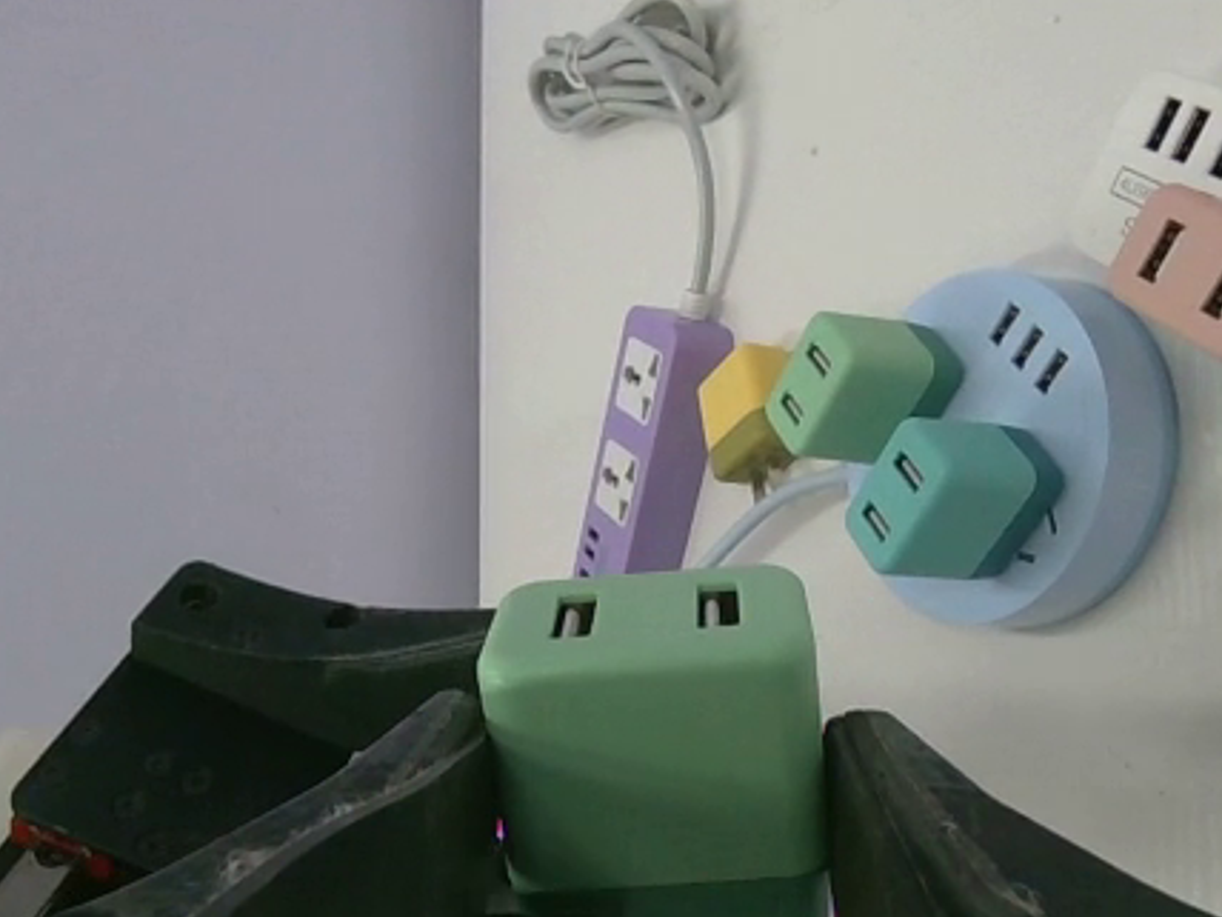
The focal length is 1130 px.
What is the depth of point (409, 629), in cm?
20.4
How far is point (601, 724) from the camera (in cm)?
12.6
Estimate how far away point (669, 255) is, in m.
0.543
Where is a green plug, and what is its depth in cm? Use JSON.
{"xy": [649, 741], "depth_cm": 12.7}
